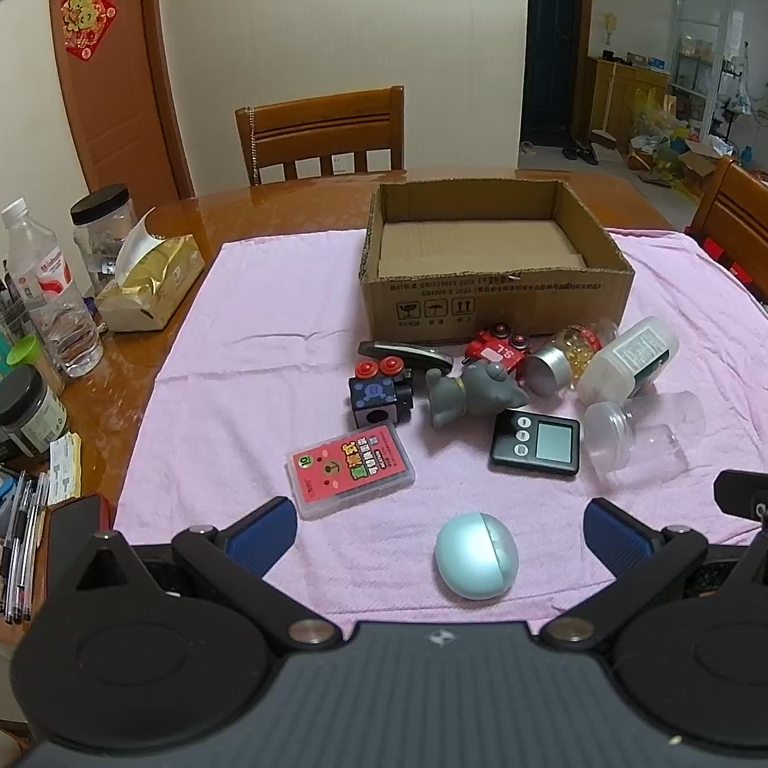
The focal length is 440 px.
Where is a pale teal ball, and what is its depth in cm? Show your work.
Location: (477, 556)
Edge pixels: (436, 566), (517, 548)
Apparent size = √((517 - 436)² + (566 - 548)²) = 83 px
Real size ≈ 5.2 cm
Distance = focal length · real size / apparent size = 440 · 5.2 / 83 = 27.6 cm
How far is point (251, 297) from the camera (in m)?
0.469
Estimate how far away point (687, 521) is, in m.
0.289
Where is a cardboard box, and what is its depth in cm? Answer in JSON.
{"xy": [494, 296], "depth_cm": 37.6}
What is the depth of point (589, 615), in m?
0.063
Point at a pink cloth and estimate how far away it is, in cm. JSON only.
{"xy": [222, 378], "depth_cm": 38.2}
